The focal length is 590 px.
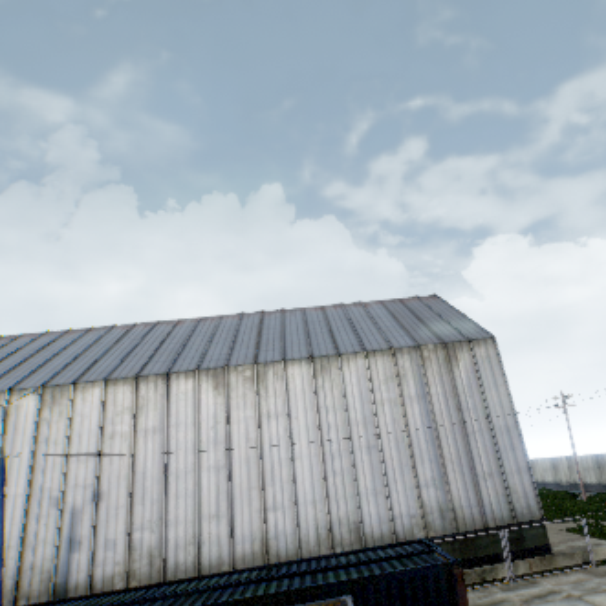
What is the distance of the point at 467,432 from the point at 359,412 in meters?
5.55

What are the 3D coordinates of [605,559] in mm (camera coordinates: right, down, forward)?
(14312, 12258, 25760)

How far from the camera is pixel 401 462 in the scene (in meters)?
28.1

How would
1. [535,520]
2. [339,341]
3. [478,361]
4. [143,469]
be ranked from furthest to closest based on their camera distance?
[339,341] > [478,361] > [143,469] > [535,520]

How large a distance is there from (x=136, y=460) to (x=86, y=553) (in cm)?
421

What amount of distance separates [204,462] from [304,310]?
1642 centimetres

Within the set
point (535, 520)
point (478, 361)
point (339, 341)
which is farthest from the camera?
point (339, 341)

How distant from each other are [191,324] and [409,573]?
96.8 feet

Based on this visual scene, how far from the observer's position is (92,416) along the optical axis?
30.0m

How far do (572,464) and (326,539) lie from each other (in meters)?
43.4

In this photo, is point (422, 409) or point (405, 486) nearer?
point (405, 486)

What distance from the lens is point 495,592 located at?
74.4 feet

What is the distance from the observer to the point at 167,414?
98.1ft

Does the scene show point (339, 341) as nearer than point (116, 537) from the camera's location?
No

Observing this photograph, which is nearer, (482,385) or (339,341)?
(482,385)

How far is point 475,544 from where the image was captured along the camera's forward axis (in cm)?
2616

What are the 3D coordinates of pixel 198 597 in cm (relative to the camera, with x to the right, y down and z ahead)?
(-257, 776, 1589)

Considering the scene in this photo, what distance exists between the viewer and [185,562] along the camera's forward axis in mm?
26537

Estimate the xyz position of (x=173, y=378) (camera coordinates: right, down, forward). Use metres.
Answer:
(-6.23, 3.91, 30.82)

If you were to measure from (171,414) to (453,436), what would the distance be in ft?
45.6

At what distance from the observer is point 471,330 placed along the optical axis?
3293 centimetres

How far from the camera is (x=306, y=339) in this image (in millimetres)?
34654

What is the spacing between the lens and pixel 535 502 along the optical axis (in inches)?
1054
